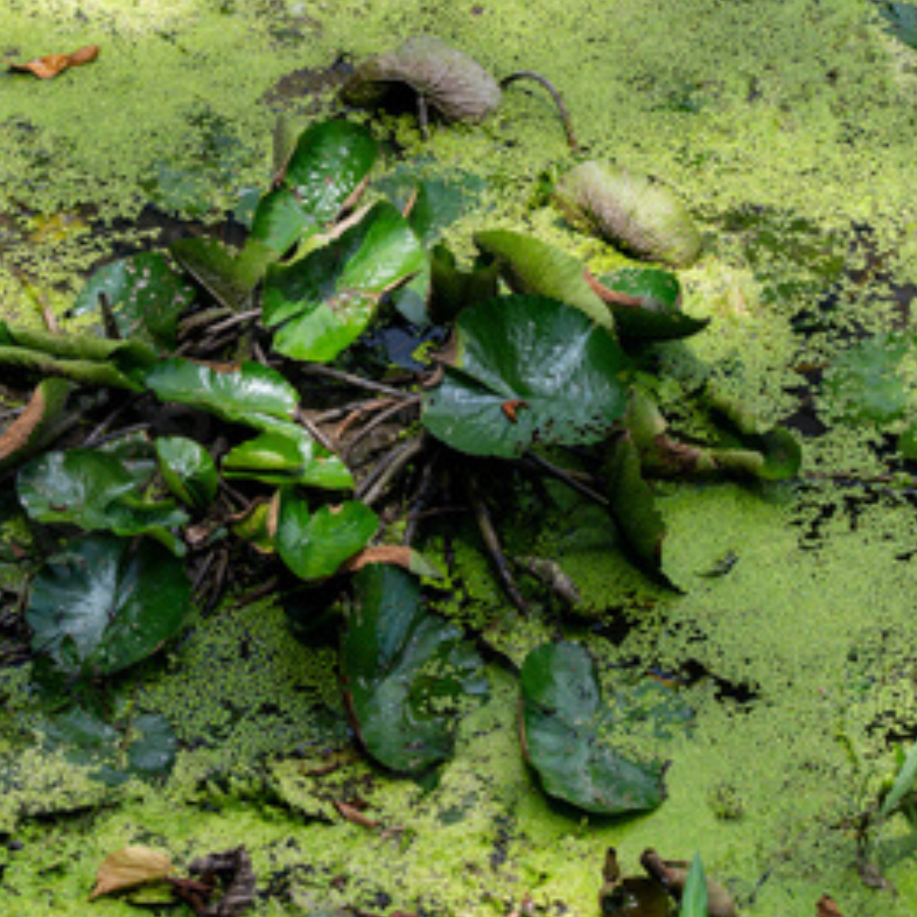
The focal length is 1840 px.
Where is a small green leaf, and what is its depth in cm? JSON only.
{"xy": [106, 603], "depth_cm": 156.1}
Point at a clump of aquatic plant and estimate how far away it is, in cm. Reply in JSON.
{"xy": [292, 467], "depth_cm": 160.0}
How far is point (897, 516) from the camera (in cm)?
171.1
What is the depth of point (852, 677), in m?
1.59
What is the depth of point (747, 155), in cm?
202.0
